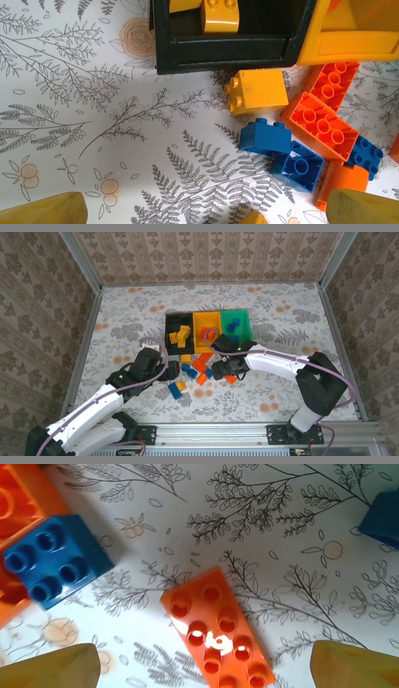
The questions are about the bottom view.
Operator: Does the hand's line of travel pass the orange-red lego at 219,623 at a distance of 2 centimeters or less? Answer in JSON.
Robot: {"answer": true}
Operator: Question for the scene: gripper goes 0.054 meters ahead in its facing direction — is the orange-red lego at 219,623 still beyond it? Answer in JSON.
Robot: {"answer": false}
